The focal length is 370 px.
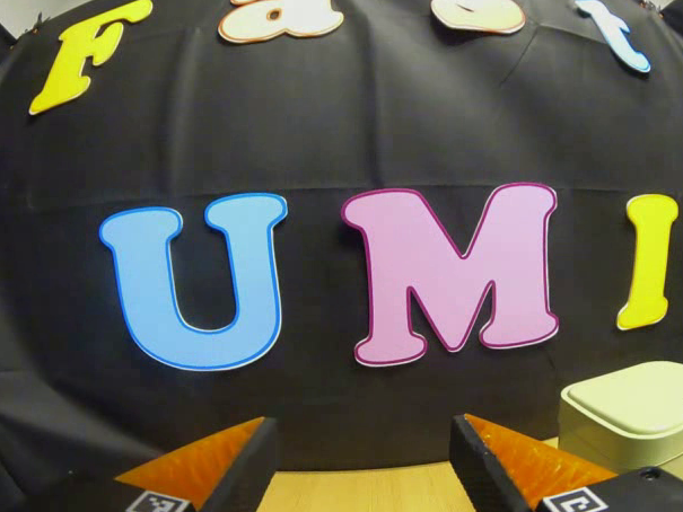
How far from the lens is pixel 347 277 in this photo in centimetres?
54.5

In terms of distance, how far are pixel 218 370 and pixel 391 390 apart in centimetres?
29.1

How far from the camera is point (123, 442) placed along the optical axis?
56.2 cm

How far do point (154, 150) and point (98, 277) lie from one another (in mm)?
266

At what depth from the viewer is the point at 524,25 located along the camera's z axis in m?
0.504

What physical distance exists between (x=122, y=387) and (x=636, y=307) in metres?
1.010

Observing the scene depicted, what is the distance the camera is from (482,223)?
538 millimetres

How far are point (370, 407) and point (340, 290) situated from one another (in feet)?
0.782

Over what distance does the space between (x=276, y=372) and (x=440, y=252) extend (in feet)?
1.128

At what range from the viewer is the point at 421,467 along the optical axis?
1.979 ft

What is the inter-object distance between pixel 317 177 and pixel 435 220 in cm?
19.3

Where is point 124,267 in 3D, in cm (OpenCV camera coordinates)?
(-36.5, 2.1, 53.1)

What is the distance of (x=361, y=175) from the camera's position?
534mm

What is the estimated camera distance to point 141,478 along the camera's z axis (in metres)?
0.080

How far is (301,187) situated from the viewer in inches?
21.04

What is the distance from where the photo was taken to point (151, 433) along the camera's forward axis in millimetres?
569

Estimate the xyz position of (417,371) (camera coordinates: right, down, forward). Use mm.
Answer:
(123, 216, 557)

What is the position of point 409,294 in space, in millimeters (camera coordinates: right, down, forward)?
(104, 68, 545)
